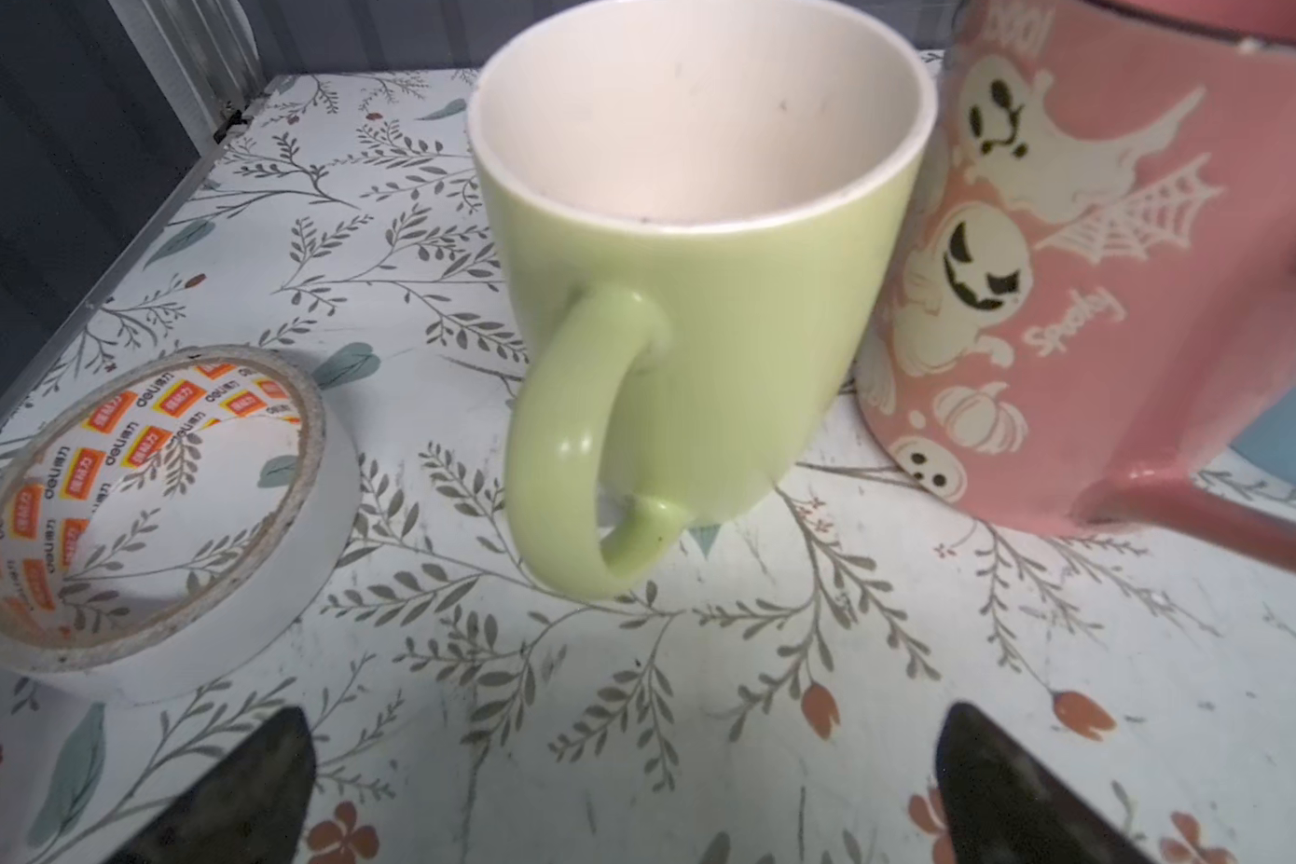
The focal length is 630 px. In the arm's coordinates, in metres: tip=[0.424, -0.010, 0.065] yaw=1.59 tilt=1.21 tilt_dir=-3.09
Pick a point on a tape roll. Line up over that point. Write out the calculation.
Tape roll: at (159, 532)
Spot straight below the gripper: (640, 820)
Offset right in the image: about -0.138 m
Offset up in the image: about 0.069 m
Image right, in the arm's axes = (cos(yaw), sin(yaw)) = (cos(1.59), sin(1.59)) = (-0.019, 1.000)
Image up, in the arm's axes = (-sin(yaw), cos(yaw)) = (-1.000, -0.019)
Move = offset right * image right + offset up * image up = -0.138 * (-0.019, 1.000) + 0.069 * (-1.000, -0.019) = (-0.066, -0.139) m
New position = tip + move = (0.424, -0.010) + (-0.066, -0.139) = (0.358, -0.149) m
Distance to move = sqrt((-0.066)^2 + (-0.139)^2) = 0.154 m
Lined up before the move (within 0.02 m)? 0.154 >= 0.02, so no
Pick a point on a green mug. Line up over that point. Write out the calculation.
Green mug: at (700, 129)
Spot straight below the gripper: (640, 820)
Offset right in the image: about 0.023 m
Offset up in the image: about 0.115 m
Image right, in the arm's axes = (cos(yaw), sin(yaw)) = (cos(1.59), sin(1.59)) = (-0.019, 1.000)
Image up, in the arm's axes = (-sin(yaw), cos(yaw)) = (-1.000, -0.019)
Move = offset right * image right + offset up * image up = 0.023 * (-0.019, 1.000) + 0.115 * (-1.000, -0.019) = (-0.115, 0.021) m
New position = tip + move = (0.424, -0.010) + (-0.115, 0.021) = (0.309, 0.011) m
Distance to move = sqrt((-0.115)^2 + 0.021^2) = 0.117 m
Lined up before the move (within 0.02 m)? 0.117 >= 0.02, so no
